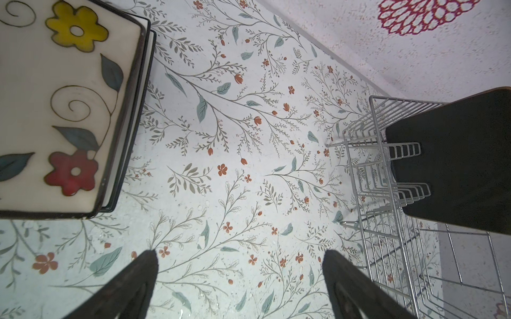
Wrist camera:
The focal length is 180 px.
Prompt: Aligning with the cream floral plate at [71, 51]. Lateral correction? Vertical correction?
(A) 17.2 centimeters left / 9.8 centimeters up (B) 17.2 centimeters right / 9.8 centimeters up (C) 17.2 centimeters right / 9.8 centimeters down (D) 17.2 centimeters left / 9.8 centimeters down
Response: (A) 17.2 centimeters left / 9.8 centimeters up

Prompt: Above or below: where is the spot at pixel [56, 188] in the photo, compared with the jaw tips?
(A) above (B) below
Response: (A) above

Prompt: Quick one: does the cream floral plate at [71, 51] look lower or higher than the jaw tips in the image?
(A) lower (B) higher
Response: (B) higher

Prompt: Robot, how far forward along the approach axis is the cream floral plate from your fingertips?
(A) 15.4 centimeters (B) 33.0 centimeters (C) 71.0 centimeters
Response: (A) 15.4 centimeters

